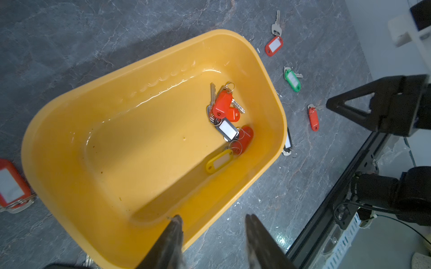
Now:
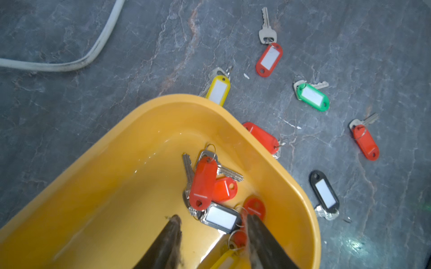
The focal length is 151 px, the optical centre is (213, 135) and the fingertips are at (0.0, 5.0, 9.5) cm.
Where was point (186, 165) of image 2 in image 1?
[211, 91]
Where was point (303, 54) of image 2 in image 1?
[293, 51]
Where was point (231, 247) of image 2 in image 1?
[230, 149]
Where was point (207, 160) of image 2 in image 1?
[227, 92]
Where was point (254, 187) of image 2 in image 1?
[250, 119]
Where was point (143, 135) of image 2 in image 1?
[193, 58]
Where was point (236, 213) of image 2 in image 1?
[237, 131]
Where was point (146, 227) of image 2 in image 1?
[180, 120]
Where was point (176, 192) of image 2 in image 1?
[202, 105]
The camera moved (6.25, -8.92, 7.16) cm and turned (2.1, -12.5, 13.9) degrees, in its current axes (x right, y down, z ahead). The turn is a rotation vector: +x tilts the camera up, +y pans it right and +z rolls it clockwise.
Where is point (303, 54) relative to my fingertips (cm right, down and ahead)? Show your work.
In image 1: (293, 51)
Lens distortion: small, but non-square pixels can throw off triangulation
Estimated depth ≈ 20.8 cm
Right of the camera ≈ 12.4 cm
Down from the camera ≈ -10.6 cm
Offset = (right, down, depth) − fingertips = (12.4, -10.6, 20.8) − (0.0, 5.0, 9.5) = (12.4, -15.6, 11.3) cm
Would the fingertips close on that exact spot? no
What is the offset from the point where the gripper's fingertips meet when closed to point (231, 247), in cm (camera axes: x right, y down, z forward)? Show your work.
In image 1: (230, 149)
Lens distortion: small
Without the rotation = (230, 149) rotated by (-2.1, 12.5, -13.9) degrees = (268, 147)
Shift in y = 147 − 247 = -100 px
Pixels from centre = 147 − 135 = 12 px
Depth = (focal length × move down − pixels from centre × move ahead) / shift = (151 × (-8.92) − 12 × 7.16) / (-100) = (-1346.92 − 85.92) / (-100) = -1432.84 / (-100) = 14.3 cm
Right of the camera ≈ 1.7 cm
Down from the camera ≈ 9.9 cm
Offset = (right, down, depth) − fingertips = (1.7, 9.9, 14.3) − (0.0, 5.0, 9.5) = (1.7, 4.9, 4.8) cm
Would the fingertips close on that exact spot? no
